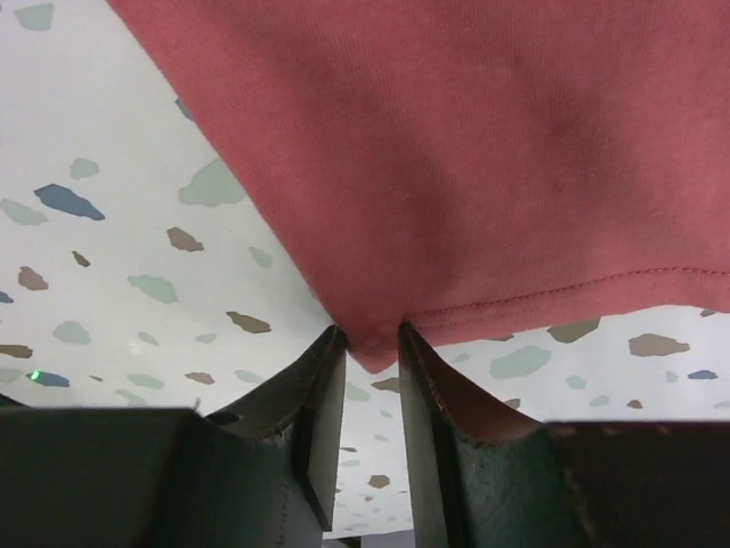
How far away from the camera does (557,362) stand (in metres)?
0.163

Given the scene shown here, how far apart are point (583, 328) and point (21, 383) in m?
0.220

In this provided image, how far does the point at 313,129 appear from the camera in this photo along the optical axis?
98mm

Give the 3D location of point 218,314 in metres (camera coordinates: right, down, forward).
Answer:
(-0.051, 0.011, 0.147)

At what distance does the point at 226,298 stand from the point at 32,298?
64 millimetres

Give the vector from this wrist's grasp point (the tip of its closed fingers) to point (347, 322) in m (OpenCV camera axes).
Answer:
(-0.007, -0.005, -0.004)

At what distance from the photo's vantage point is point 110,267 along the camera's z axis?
0.132 meters

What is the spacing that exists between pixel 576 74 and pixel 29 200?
0.134m

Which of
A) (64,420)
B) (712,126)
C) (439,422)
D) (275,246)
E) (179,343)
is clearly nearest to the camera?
(64,420)

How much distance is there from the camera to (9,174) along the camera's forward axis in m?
0.109

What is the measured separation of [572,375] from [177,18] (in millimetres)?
164

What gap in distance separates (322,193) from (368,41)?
0.037 m

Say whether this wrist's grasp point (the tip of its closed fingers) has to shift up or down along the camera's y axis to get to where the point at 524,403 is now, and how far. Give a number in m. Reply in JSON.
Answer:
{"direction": "down", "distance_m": 0.033}

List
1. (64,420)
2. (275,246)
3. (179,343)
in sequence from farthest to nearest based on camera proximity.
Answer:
1. (179,343)
2. (275,246)
3. (64,420)

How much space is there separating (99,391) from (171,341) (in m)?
0.057

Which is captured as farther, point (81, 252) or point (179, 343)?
point (179, 343)

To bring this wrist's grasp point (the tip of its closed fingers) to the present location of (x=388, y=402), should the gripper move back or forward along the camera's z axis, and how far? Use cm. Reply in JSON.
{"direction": "forward", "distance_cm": 3.8}

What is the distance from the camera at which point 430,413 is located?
0.077m

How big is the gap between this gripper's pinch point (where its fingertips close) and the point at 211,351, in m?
0.060

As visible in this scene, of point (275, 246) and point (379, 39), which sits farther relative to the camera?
point (275, 246)

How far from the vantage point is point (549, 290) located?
134 mm

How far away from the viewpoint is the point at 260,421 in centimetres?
7.0

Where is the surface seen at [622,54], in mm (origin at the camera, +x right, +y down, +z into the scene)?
(48, -44, 85)

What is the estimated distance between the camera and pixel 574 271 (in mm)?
128

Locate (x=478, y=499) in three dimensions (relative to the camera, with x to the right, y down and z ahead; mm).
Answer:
(13, 26, 54)

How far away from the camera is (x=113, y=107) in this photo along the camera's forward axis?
0.315ft
